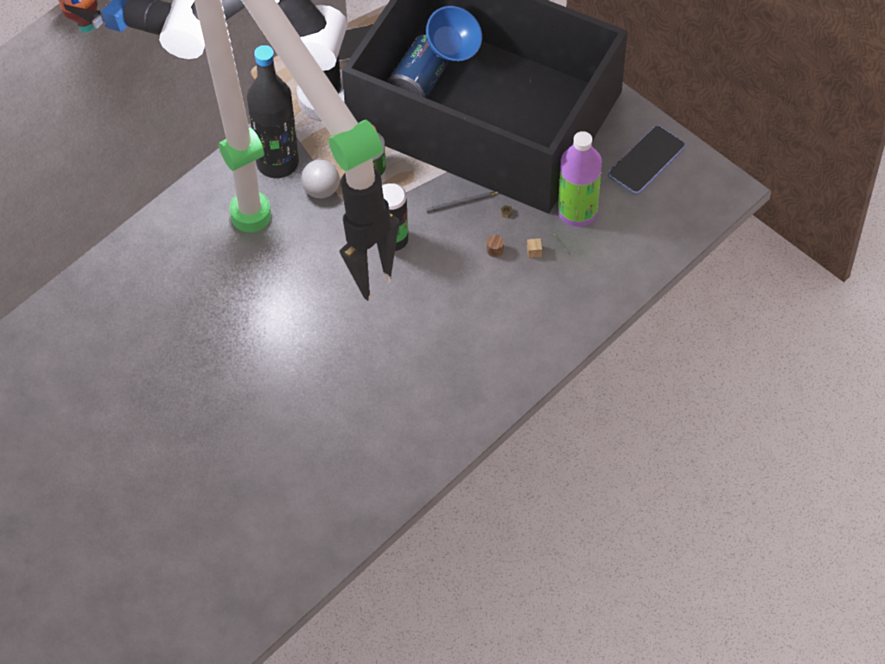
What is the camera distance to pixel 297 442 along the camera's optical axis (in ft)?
11.818

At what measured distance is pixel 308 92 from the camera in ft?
10.195

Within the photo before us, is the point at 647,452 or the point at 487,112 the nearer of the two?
the point at 487,112

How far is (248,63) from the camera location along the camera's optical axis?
447.9cm

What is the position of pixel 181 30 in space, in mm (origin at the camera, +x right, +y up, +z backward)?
(-437, 503, -3696)

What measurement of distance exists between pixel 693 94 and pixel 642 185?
700 millimetres

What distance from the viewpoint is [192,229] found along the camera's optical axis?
382.6 cm

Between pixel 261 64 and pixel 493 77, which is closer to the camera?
pixel 261 64

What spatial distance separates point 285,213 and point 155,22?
1.297 feet

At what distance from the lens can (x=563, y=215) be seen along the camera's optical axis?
3812 mm

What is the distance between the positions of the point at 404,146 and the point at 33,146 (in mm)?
725

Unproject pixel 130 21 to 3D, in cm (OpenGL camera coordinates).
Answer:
(-53.3, 53.2, -378.4)

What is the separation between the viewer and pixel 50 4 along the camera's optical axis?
494.9 cm

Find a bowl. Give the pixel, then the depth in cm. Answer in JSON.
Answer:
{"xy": [454, 34], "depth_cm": 395.1}

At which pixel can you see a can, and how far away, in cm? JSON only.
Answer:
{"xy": [418, 68], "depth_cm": 391.0}

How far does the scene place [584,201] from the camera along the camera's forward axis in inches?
148.00

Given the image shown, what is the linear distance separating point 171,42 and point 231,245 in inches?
14.14

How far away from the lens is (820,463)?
4.315 metres

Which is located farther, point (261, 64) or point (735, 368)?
point (735, 368)
